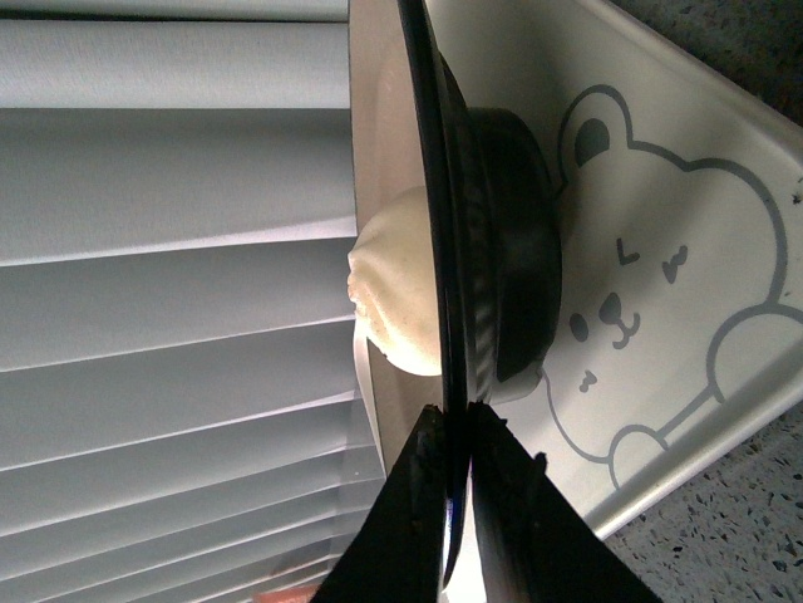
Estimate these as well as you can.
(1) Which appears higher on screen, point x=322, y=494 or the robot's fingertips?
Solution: the robot's fingertips
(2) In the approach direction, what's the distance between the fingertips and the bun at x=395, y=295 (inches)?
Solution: 2.5 inches
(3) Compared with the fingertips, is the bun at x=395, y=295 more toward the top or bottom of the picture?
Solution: top
